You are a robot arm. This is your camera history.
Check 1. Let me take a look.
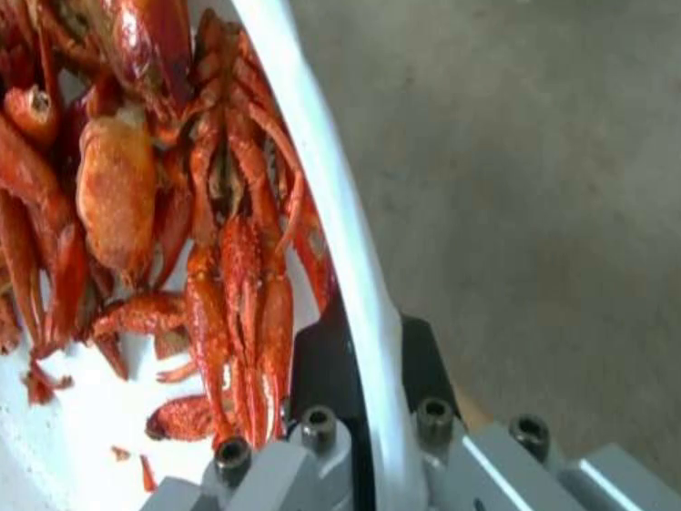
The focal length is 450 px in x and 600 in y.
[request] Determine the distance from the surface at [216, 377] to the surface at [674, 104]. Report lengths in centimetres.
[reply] 88.2 centimeters
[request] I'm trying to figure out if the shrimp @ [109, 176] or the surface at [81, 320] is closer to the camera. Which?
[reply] the shrimp @ [109, 176]
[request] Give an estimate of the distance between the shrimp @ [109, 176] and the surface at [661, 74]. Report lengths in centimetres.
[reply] 88.6 centimeters
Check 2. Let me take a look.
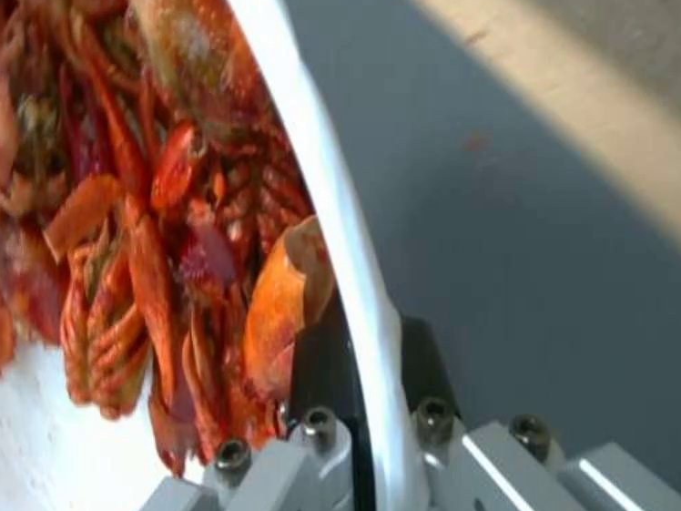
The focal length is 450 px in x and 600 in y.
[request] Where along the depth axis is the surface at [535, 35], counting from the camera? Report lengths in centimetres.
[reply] 19.6 centimeters
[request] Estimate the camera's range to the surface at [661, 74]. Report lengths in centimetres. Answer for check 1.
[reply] 75.7 centimeters
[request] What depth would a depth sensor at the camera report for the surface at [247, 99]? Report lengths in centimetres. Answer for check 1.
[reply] 13.4 centimeters
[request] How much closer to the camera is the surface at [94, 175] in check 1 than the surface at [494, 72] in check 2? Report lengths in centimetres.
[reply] 7.4 centimeters
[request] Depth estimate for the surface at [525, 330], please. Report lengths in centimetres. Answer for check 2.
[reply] 19.9 centimeters
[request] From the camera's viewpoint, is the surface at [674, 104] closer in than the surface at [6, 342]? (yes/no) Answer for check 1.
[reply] no
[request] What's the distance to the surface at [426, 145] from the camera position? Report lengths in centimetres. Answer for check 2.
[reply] 21.5 centimeters
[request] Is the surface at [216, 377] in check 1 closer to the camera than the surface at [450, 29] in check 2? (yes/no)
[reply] yes
